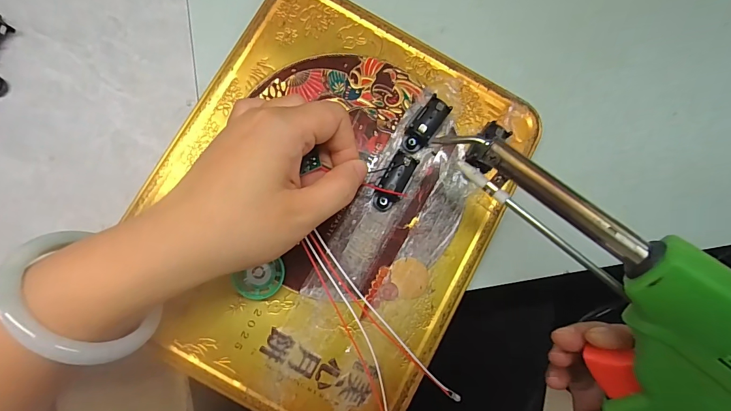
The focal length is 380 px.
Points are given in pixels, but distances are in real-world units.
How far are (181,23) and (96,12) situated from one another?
0.052m

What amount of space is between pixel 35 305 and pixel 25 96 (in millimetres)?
154

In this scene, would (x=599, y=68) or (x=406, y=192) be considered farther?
(x=599, y=68)

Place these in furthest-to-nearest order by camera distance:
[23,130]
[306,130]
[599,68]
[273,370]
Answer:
[599,68]
[23,130]
[273,370]
[306,130]

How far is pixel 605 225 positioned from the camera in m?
0.160

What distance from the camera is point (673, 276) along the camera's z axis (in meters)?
0.144

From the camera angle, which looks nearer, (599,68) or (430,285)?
(430,285)

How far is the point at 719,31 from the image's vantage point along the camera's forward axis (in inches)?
12.03

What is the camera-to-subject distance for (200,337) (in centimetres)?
21.2

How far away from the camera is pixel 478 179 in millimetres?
188

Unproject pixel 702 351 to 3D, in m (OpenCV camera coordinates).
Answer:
(0.131, 0.057, 0.147)

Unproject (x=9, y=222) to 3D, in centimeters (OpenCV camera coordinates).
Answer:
(-21.0, 1.0, 22.4)

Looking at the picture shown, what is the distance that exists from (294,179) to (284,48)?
102 mm

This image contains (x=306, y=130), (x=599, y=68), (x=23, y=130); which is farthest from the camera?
(x=599, y=68)

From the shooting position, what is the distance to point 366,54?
0.237m

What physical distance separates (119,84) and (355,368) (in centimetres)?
22.4

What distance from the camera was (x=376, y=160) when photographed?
0.228 m

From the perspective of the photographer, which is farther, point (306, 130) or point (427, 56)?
point (427, 56)

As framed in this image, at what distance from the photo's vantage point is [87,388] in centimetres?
71.5

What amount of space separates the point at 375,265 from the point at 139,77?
0.613ft

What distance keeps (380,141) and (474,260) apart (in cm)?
9.1

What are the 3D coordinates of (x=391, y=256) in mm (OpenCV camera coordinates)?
(16, 30, 223)

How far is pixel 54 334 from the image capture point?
0.155 metres
